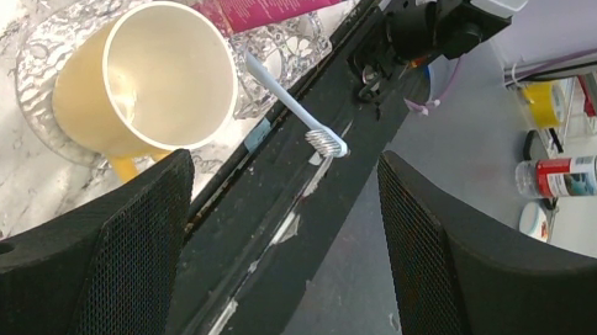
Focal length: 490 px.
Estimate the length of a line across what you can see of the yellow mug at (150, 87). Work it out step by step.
Actual span ≈ 10.5 cm
Endpoints: (71, 137), (226, 41)
Apparent span = √((226 − 71)² + (137 − 41)²) = 182 px
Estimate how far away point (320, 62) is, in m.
0.51
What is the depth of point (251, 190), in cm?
41.5
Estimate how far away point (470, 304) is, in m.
0.07
